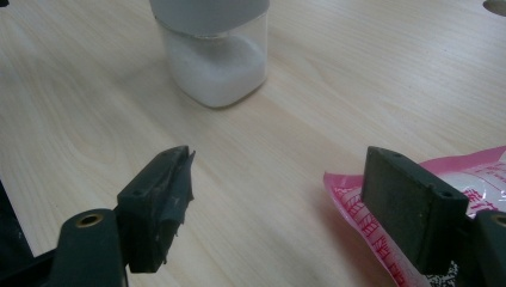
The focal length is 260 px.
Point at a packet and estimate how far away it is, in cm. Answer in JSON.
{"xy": [473, 172], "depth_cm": 12.5}
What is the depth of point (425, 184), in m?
0.07
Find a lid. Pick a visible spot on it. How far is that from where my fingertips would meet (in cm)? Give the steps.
Where the fingertips would meet: pixel (273, 158), depth ≈ 11.2 cm
Lid: pixel (193, 17), depth ≈ 16.1 cm
Forward = object depth - fingertip depth = 16.1 - 11.2 = 4.9 cm
Right of the fingertips ≈ -4.5 cm
Down from the fingertips ≈ -8.5 cm
Straight-line distance = sqrt(forward^2 + right^2 + down^2) = sqrt(4.9^2 + (-4.5)^2 + (-8.5)^2) = 10.8 cm
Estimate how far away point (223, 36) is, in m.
0.17
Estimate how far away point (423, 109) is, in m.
0.22
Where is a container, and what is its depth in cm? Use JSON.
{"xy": [213, 31], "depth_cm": 16.7}
